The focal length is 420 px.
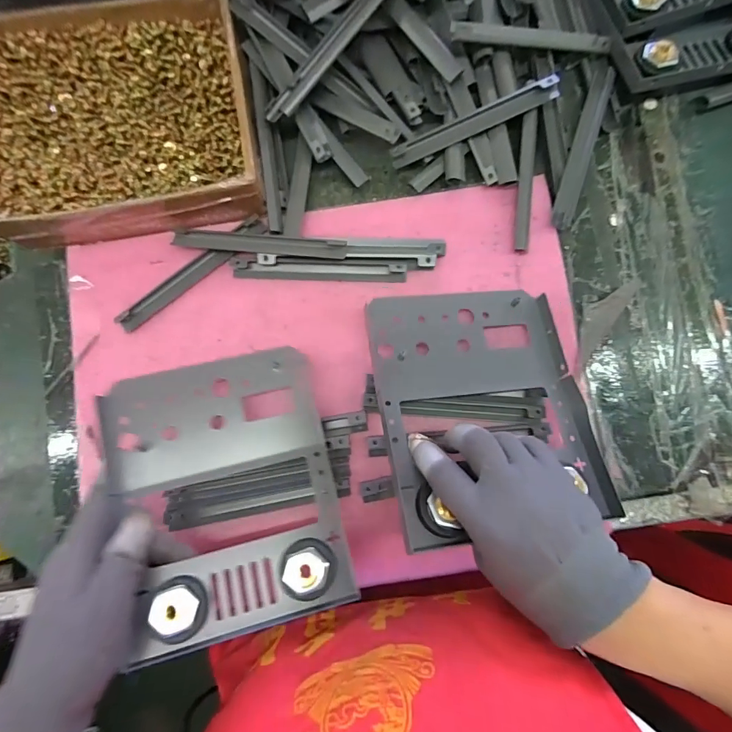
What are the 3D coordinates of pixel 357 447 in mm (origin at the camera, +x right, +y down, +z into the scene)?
(-7, 67, 347)

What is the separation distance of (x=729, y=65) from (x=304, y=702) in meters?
0.576

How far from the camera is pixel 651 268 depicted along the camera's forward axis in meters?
0.369

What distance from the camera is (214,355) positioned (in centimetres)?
35.8

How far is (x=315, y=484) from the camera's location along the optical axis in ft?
1.033

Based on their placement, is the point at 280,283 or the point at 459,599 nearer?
the point at 459,599

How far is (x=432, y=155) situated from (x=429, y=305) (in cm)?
13.7

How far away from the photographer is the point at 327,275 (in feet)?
1.178

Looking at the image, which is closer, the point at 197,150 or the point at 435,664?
the point at 435,664

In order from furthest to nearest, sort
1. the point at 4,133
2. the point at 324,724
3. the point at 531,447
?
the point at 4,133 > the point at 531,447 > the point at 324,724

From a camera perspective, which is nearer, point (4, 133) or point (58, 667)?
point (58, 667)

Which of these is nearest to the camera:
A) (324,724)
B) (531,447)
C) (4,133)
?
(324,724)

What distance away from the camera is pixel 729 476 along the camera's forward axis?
350 mm

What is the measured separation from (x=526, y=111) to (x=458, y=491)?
32.3cm

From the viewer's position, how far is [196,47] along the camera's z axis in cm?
36.2

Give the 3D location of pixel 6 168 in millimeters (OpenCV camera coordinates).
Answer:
(-287, -158, 337)

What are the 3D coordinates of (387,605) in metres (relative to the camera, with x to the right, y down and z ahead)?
(0.015, 0.165, 0.287)

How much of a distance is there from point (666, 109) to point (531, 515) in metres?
0.398

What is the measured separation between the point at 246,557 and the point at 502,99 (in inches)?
16.42

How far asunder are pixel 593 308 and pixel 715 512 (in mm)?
196

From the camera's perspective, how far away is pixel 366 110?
371mm

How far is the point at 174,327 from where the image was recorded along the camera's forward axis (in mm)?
357

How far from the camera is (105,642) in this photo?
24.9cm
